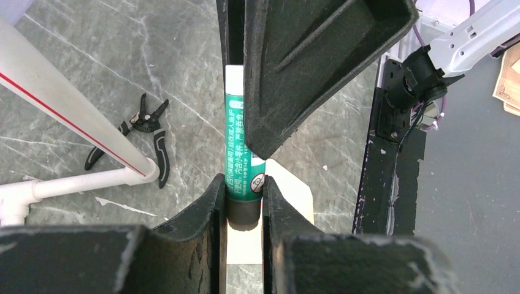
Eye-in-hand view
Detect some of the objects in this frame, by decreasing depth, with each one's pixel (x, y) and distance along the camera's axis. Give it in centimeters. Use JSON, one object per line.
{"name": "black pruning shears", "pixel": [143, 122], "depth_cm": 46.4}
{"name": "white pipe frame", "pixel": [24, 71], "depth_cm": 13.2}

